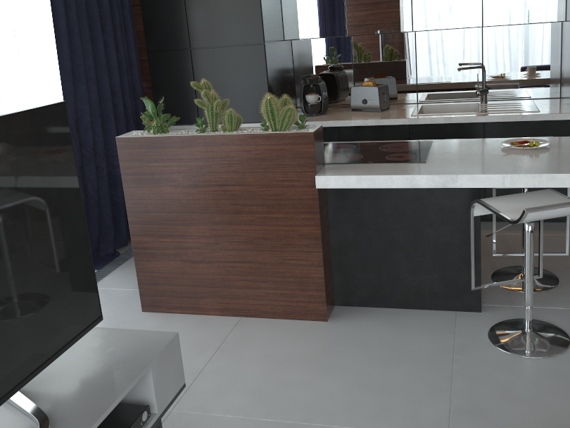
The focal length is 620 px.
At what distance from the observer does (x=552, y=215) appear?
94.1 inches

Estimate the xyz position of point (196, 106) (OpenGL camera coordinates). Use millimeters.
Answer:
(-659, 803, -4635)

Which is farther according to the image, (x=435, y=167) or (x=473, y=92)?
(x=473, y=92)

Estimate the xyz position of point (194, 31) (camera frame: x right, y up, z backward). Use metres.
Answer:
(-0.65, 1.32, -4.45)

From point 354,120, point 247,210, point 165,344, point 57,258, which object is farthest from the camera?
point 354,120

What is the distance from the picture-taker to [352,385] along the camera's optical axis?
2.60 meters

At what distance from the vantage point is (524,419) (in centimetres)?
228

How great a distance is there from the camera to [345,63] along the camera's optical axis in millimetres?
4877

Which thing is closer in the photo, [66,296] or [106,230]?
[66,296]

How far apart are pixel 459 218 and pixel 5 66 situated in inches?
99.9

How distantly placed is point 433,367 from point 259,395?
0.74 m

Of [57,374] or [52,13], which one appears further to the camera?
[52,13]

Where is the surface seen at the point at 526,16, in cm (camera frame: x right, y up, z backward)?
(169, 138, -422)

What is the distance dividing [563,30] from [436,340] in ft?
8.85

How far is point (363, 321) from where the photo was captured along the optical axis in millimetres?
3107

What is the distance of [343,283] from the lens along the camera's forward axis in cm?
324

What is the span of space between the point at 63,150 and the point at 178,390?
0.86m

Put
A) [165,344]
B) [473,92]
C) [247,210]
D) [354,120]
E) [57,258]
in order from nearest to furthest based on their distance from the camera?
[57,258] < [165,344] < [247,210] < [354,120] < [473,92]

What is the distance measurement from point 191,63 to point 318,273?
2198 millimetres

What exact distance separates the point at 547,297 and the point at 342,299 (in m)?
1.05

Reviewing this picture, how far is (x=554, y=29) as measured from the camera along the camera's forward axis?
172 inches

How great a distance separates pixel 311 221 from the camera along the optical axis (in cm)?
299

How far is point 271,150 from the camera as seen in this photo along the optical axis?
294cm
